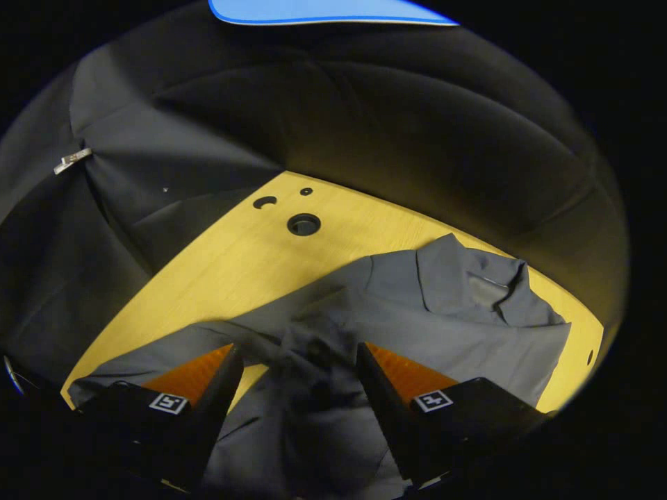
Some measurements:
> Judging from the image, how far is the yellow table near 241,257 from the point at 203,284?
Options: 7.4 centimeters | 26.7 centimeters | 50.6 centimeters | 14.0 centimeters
7.4 centimeters
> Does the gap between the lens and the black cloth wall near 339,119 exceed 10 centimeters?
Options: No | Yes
Yes
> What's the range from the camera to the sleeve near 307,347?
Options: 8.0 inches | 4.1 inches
8.0 inches
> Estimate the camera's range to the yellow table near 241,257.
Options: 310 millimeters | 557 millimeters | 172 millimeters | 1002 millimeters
310 millimeters
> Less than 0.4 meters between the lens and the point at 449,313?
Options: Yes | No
Yes
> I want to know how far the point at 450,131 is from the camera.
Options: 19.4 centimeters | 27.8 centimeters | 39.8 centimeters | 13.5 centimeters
19.4 centimeters
